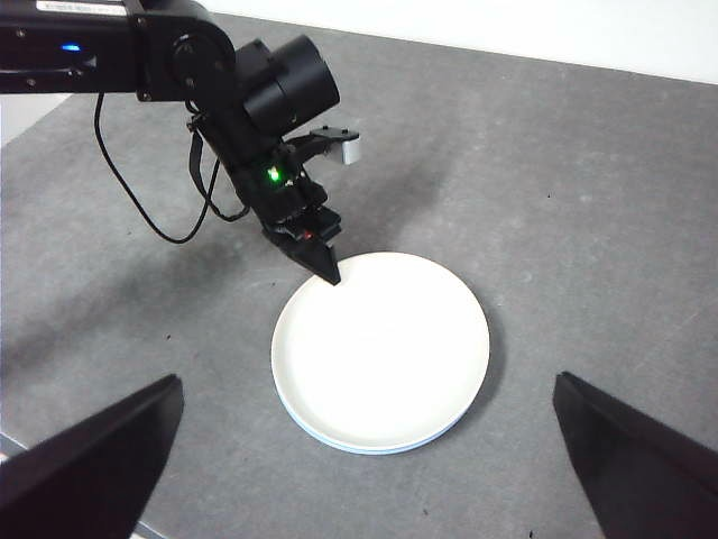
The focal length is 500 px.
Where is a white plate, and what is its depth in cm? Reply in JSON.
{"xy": [381, 343], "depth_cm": 50.2}
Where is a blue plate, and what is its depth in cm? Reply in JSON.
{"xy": [370, 448], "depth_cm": 42.5}
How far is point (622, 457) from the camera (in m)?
0.09
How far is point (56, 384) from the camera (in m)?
0.52
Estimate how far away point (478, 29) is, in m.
0.81
